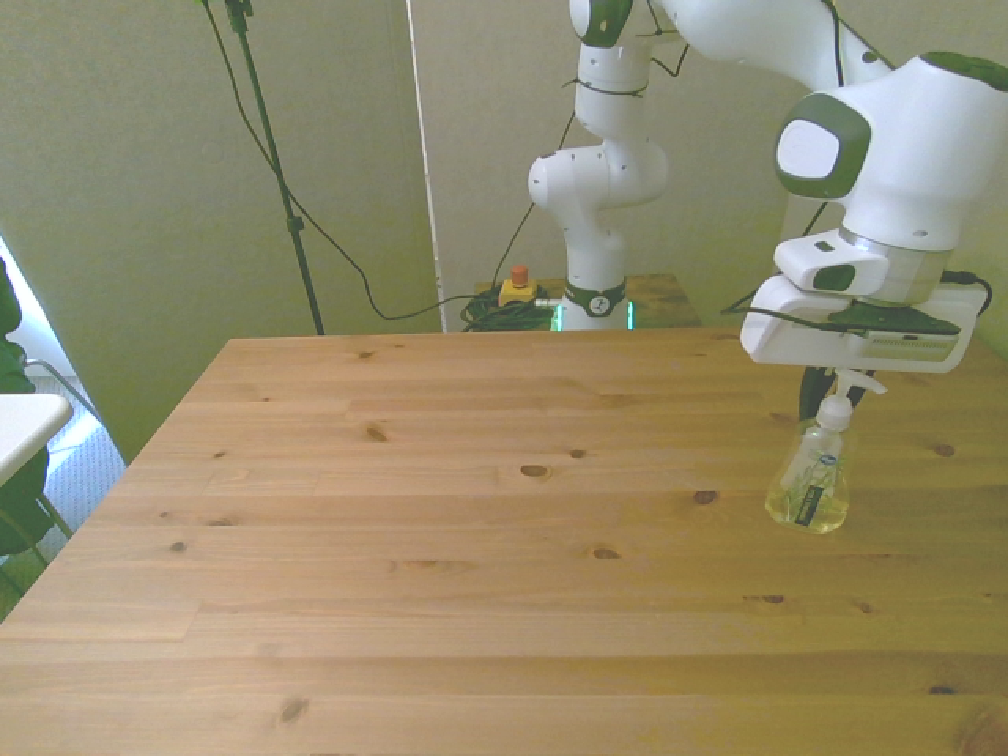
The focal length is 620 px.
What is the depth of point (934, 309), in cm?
54.2
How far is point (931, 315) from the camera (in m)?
0.545
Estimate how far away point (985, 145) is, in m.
0.449
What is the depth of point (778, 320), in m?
0.546
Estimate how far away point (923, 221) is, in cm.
48.1
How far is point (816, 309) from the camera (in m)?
0.546
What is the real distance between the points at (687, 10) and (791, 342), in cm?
37.6
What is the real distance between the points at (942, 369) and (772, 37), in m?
0.374
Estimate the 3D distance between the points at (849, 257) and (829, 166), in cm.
7.9
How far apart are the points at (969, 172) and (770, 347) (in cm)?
19.1
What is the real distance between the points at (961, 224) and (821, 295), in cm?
11.1
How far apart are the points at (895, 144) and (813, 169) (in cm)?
6.6
